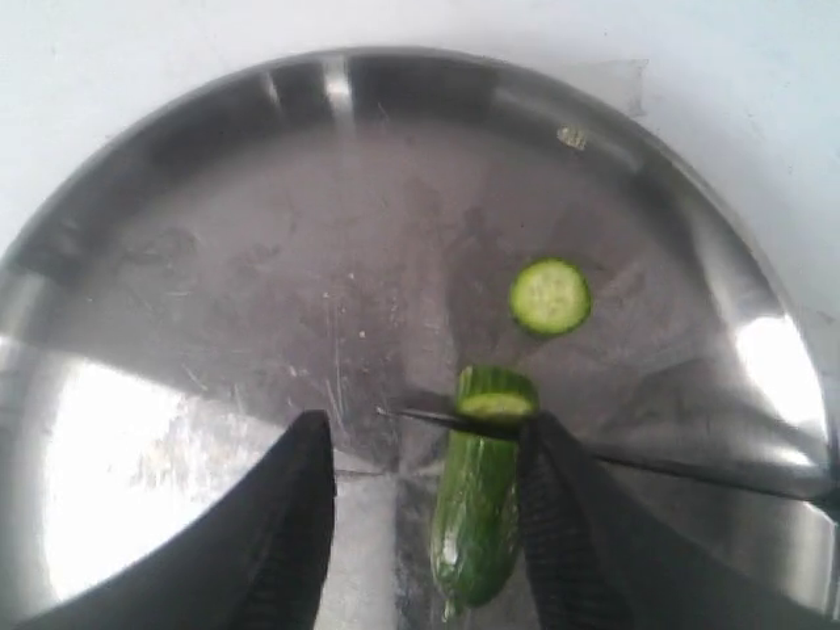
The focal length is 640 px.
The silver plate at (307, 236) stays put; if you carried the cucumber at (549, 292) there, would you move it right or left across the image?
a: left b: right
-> a
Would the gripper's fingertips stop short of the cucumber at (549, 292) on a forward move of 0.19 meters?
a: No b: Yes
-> a
